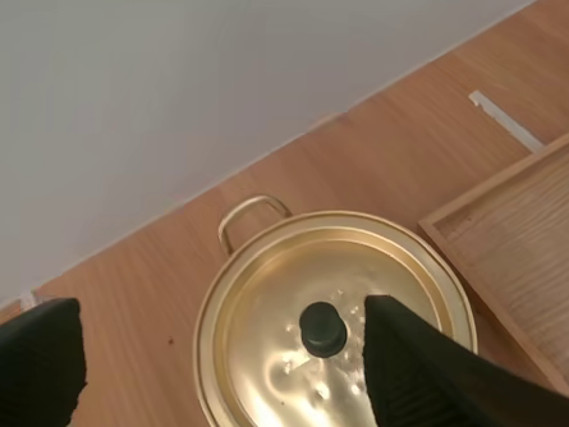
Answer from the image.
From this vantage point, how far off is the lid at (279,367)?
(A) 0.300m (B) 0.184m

(A)

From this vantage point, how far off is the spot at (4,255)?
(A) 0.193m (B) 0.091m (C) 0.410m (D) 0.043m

(C)

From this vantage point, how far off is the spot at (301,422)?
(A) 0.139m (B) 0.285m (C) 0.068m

(B)

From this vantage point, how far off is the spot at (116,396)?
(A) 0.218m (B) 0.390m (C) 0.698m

(B)

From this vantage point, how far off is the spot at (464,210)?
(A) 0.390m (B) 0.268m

(A)

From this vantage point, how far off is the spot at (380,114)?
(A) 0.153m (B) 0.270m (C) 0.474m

(C)

